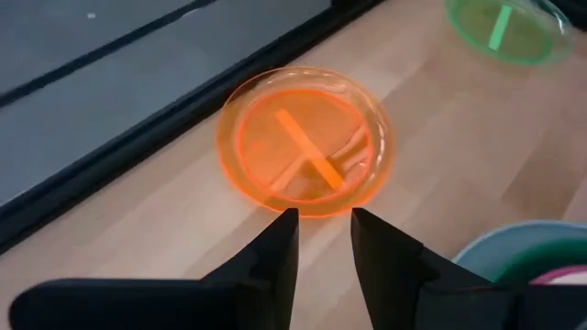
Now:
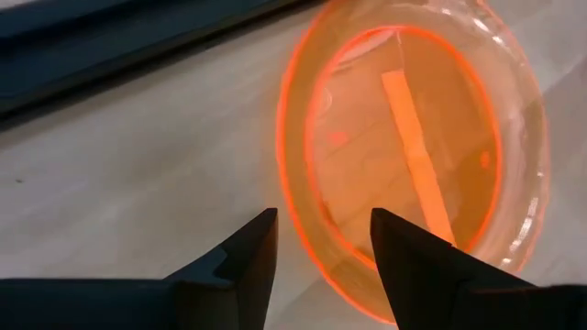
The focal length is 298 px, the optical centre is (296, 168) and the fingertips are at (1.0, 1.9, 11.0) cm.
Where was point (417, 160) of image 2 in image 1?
[306, 146]
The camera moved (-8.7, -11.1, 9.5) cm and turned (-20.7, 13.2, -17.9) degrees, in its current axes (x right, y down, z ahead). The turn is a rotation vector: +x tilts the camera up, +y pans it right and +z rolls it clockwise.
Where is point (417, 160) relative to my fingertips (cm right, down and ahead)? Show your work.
In image 1: (306, 146)
Lens distortion: small
Without the rotation = (306, 146) rotated by (20.7, -13.2, 17.9) degrees = (260, 23)
Parallax in x = 260 - 417 = -157 px
Pixels from centre = 260 - 296 = -36 px
Depth = (focal length * move right - pixels from centre * move ahead) / parallax = (298 * (-8.7) - (-36) * 9.5) / (-157) = (-2592.6 - (-342)) / (-157) = -2250.6 / (-157) = 14.3 cm
Right of the camera = (x - centre x) * depth / focal length = (417 - 296) * 14.3 / 298 = 5.8 cm
Down from the camera = (y - centre y) * depth / focal length = (160 - 168) * 14.3 / 298 = -0.4 cm
Offset = (right, down, depth) - fingertips = (5.8, -0.4, 14.3) - (1.0, 1.9, 11.0) = (4.8, -2.3, 3.3) cm
Between the fingers? no
